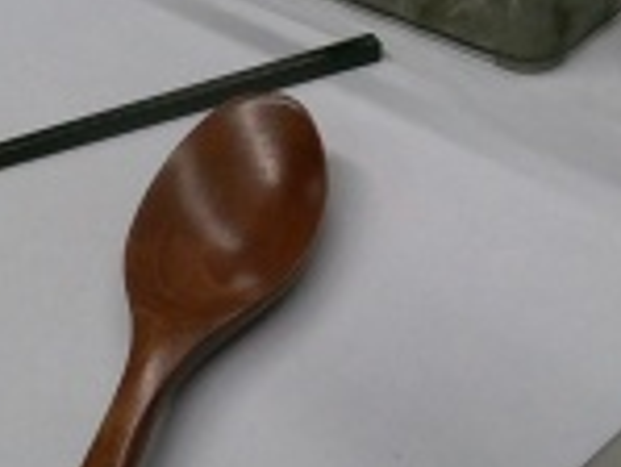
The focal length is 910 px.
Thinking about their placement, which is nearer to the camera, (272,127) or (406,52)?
(272,127)

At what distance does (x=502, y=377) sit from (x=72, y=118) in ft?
0.464

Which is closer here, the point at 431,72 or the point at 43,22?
the point at 431,72

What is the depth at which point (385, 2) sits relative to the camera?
0.854ft

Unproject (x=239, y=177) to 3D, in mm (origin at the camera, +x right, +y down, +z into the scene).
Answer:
(-15, -12, 196)

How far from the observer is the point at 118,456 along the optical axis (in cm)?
15.4

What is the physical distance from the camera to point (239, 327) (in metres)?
0.184

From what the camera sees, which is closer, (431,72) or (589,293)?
(589,293)

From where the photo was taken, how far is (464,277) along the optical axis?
0.614ft

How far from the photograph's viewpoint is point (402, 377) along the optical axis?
17.0 cm

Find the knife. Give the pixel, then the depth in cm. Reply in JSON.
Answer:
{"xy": [618, 464], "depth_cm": 14.9}

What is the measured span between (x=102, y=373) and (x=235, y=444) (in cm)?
3.5

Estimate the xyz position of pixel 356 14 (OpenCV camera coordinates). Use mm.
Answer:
(13, -62, 267)

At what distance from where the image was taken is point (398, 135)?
224 millimetres

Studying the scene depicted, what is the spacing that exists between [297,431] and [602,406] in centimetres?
5.4

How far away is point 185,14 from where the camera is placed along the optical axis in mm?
281

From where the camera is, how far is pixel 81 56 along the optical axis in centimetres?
27.3
